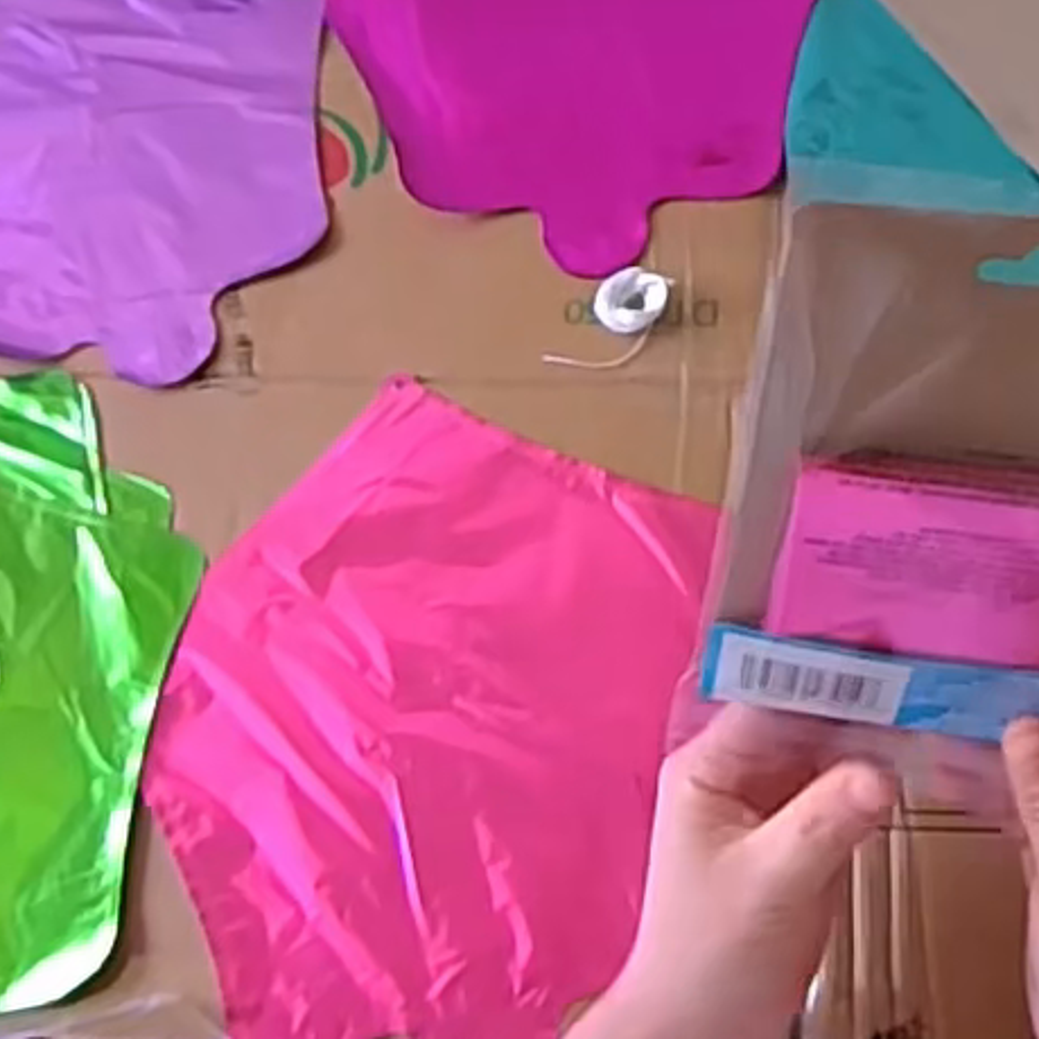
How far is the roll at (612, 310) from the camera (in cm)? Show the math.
Endpoints: (655, 271), (575, 368)
Physical size ≈ 5.0 cm
Apparent size = √((655 - 575)² + (368 - 271)²) = 126 px
Focal length ≈ 1300 px
Distance = focal length × physical size / apparent size = 1300 × 5.0 / 126 = 51.6 cm
